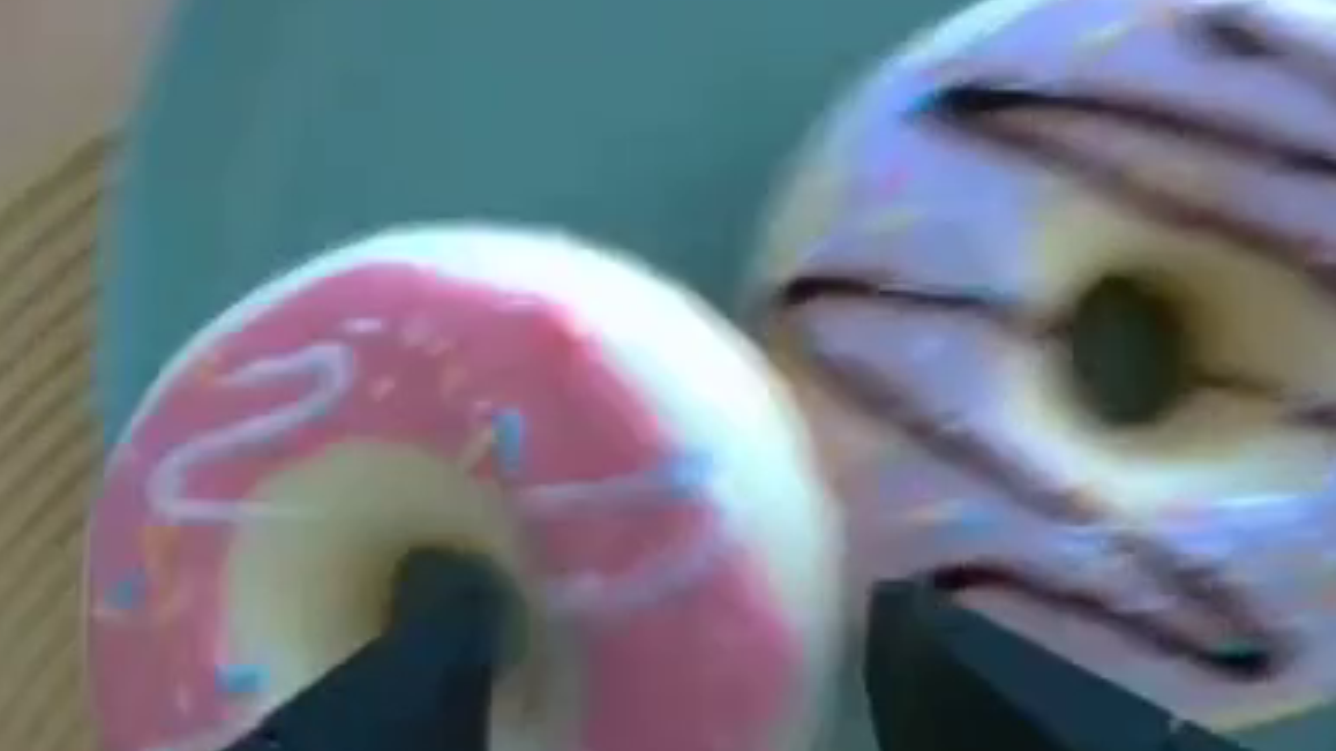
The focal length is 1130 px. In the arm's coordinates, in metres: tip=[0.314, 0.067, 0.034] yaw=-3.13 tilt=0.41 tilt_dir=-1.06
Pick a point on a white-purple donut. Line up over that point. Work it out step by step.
White-purple donut: at (1195, 320)
Spot straight below the gripper: (707, 649)
Offset right in the picture ≈ 0.049 m
Offset up in the picture ≈ 0.032 m
Picture right, in the arm's axes = (cos(yaw), sin(yaw)) = (cos(-3.13), sin(-3.13)) = (-1.000, -0.012)
Picture up, in the arm's axes = (-sin(yaw), cos(yaw)) = (0.012, -1.000)
Move = offset right * picture right + offset up * picture up = 0.049 * (-1.000, -0.012) + 0.032 * (0.012, -1.000) = (-0.049, -0.033) m
Goal = tip + move = (0.314, 0.067) + (-0.049, -0.033) = (0.265, 0.034) m
Length of the move = sqrt((-0.049)^2 + (-0.033)^2) = 0.059 m
Lined up before moving (within 0.02 m)? 0.059 >= 0.02, so no
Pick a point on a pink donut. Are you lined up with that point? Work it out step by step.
Pink donut: at (448, 583)
Spot straight below the gripper: (707, 649)
Offset right in the picture ≈ -0.024 m
Offset up in the picture ≈ 0.006 m
Picture right, in the arm's axes = (cos(yaw), sin(yaw)) = (cos(-3.13), sin(-3.13)) = (-1.000, -0.012)
Picture up, in the arm's axes = (-sin(yaw), cos(yaw)) = (0.012, -1.000)
Move = offset right * picture right + offset up * picture up = -0.024 * (-1.000, -0.012) + 0.006 * (0.012, -1.000) = (0.024, -0.006) m
Goal = tip + move = (0.314, 0.067) + (0.024, -0.006) = (0.338, 0.061) m
Length of the move = sqrt(0.024^2 + (-0.006)^2) = 0.025 m
Lined up (within 0.02 m)? 0.025 >= 0.02, so no
